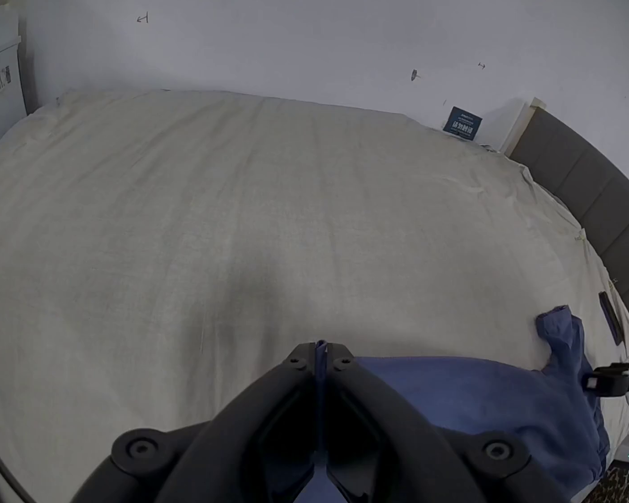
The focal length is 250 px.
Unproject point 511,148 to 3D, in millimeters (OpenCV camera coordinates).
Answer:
(911, -463, 867)

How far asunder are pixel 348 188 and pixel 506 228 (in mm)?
379

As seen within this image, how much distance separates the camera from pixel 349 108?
0.74 meters

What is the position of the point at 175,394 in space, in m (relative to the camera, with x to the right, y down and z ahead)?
(-0.120, 0.125, 0.177)

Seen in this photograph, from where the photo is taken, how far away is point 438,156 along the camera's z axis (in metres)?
0.62

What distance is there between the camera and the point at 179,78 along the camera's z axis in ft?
2.19

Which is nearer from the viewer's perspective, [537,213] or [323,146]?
[323,146]

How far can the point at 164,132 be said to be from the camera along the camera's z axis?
0.43 metres

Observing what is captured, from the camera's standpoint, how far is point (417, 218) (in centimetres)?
40.5

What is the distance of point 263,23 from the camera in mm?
567

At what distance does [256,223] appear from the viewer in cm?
31.9

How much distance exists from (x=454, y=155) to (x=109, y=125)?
955mm

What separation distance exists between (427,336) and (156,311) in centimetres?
29.3

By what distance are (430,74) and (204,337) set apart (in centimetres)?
103.1

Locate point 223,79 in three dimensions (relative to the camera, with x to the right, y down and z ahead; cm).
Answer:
(-31.8, -58.2, 69.7)

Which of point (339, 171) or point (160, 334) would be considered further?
point (339, 171)

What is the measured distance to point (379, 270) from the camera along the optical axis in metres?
0.31

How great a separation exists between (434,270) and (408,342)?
0.413ft

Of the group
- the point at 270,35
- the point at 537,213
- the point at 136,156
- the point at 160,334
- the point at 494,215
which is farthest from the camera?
the point at 270,35

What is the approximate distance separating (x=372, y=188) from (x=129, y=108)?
671 mm

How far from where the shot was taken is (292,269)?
0.940 ft

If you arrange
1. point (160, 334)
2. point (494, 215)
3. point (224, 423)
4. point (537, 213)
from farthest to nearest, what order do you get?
point (537, 213), point (494, 215), point (160, 334), point (224, 423)

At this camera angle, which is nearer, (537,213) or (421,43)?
(537,213)
